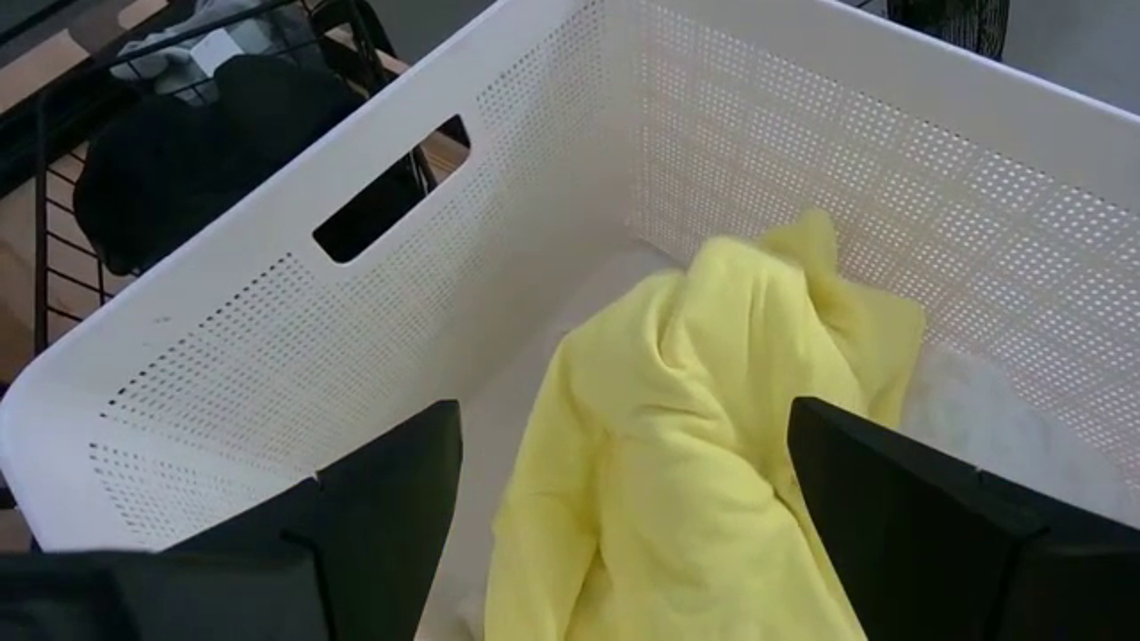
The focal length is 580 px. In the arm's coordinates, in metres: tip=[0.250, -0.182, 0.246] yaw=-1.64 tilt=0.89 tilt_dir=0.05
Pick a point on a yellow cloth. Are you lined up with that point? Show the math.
Yellow cloth: pixel (659, 545)
Going straight down, the gripper lands at: (656, 527)
Gap right in the picture: about 0.001 m
Gap up in the picture: about -0.006 m
Picture right, in the arm's axes = (cos(yaw), sin(yaw)) = (cos(-1.64), sin(-1.64)) = (-0.069, -0.998)
Picture up, in the arm's axes = (-sin(yaw), cos(yaw)) = (0.998, -0.069)
Move = gap right * picture right + gap up * picture up = 0.001 * (-0.069, -0.998) + (-0.006) * (0.998, -0.069) = (-0.006, -0.001) m
Target = tip + move = (0.250, -0.182) + (-0.006, -0.001) = (0.244, -0.183) m
Distance to move = sqrt((-0.006)^2 + (-0.001)^2) = 0.006 m
Lined up (within 0.02 m)? 0.006 < 0.02, so yes
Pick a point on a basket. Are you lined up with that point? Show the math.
Basket: pixel (674, 118)
Going straight down, the gripper lands at: (656, 527)
Gap right in the picture: about 0.023 m
Gap up in the picture: about 0.206 m
Picture right, in the arm's axes = (cos(yaw), sin(yaw)) = (cos(-1.64), sin(-1.64)) = (-0.069, -0.998)
Picture up, in the arm's axes = (-sin(yaw), cos(yaw)) = (0.998, -0.069)
Move = gap right * picture right + gap up * picture up = 0.023 * (-0.069, -0.998) + 0.206 * (0.998, -0.069) = (0.204, -0.037) m
Target = tip + move = (0.250, -0.182) + (0.204, -0.037) = (0.454, -0.219) m
Distance to move = sqrt(0.204^2 + (-0.037)^2) = 0.207 m
Lined up (within 0.02 m)? 0.207 >= 0.02, so no
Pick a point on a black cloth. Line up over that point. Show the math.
Black cloth: pixel (180, 157)
Going straight down, the gripper lands at: (656, 527)
Gap right in the picture: about -0.238 m
Gap up in the picture: about 0.185 m
Picture right, in the arm's axes = (cos(yaw), sin(yaw)) = (cos(-1.64), sin(-1.64)) = (-0.069, -0.998)
Picture up, in the arm's axes = (-sin(yaw), cos(yaw)) = (0.998, -0.069)
Move = gap right * picture right + gap up * picture up = -0.238 * (-0.069, -0.998) + 0.185 * (0.998, -0.069) = (0.201, 0.225) m
Target = tip + move = (0.250, -0.182) + (0.201, 0.225) = (0.451, 0.043) m
Distance to move = sqrt(0.201^2 + 0.225^2) = 0.302 m
Lined up before the move (within 0.02 m)? 0.302 >= 0.02, so no
